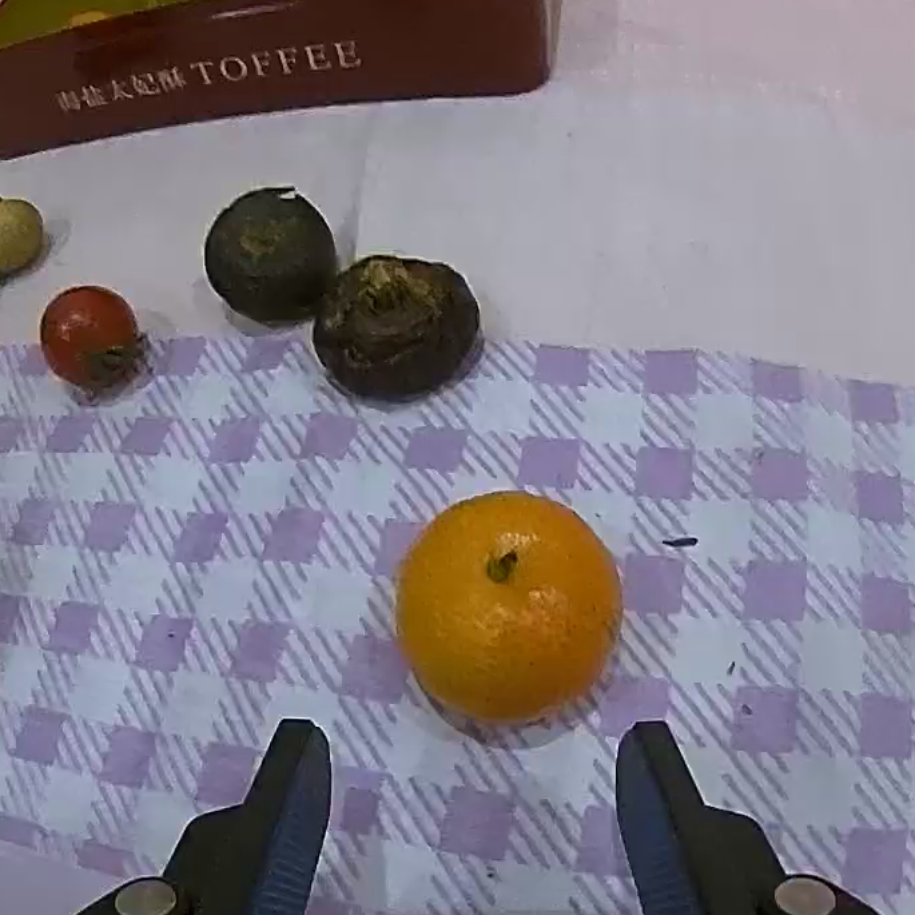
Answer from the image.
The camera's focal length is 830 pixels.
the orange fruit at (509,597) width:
3.9 centimetres
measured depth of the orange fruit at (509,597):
13.6 centimetres
